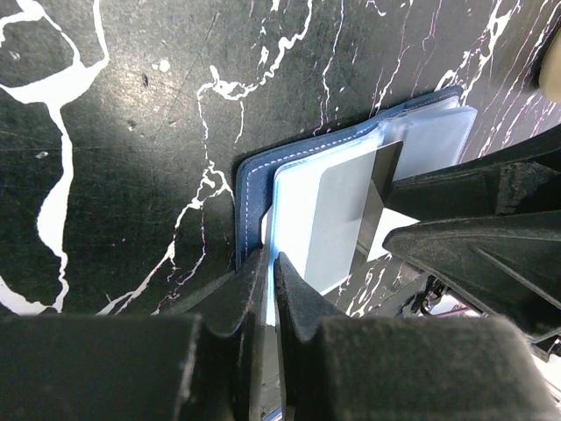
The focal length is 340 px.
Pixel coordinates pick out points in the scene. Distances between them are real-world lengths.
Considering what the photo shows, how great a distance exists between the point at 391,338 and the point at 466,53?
206 millimetres

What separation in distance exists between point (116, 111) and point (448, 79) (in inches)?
7.00

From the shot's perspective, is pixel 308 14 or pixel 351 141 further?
pixel 351 141

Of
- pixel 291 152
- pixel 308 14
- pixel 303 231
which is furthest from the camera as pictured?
pixel 303 231

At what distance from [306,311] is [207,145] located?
0.06 m

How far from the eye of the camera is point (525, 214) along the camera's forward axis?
138 mm

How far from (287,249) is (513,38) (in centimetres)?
20.7

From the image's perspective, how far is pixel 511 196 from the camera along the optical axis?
0.497ft

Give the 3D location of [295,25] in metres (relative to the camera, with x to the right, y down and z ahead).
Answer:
(0.007, -0.057, 0.104)

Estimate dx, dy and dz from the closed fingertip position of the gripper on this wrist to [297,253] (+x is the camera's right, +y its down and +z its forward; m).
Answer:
(0.012, -0.001, 0.007)

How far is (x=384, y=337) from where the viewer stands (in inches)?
1.28

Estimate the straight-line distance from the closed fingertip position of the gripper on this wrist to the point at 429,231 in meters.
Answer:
0.07

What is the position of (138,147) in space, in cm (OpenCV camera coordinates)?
(-3.6, -1.7, 9.1)

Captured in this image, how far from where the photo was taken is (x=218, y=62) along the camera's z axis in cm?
9.4

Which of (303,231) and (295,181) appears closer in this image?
(295,181)

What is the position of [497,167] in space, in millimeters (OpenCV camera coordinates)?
(104, -21, 158)

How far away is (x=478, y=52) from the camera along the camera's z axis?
19.5 centimetres

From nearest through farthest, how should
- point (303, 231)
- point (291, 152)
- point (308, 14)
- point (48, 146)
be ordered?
point (48, 146) < point (308, 14) < point (291, 152) < point (303, 231)

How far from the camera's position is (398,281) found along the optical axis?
337mm

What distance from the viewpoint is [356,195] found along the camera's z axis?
162mm

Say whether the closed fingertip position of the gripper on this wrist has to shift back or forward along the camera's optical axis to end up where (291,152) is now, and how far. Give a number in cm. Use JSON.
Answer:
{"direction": "back", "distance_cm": 2.3}

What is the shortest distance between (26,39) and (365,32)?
0.351 ft

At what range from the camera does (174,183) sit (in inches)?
4.13

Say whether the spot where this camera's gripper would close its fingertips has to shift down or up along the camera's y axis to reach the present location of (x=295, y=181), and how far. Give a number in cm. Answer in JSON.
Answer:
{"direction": "up", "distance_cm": 3.0}

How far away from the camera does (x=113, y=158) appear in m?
0.09

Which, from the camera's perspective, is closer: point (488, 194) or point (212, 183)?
point (212, 183)
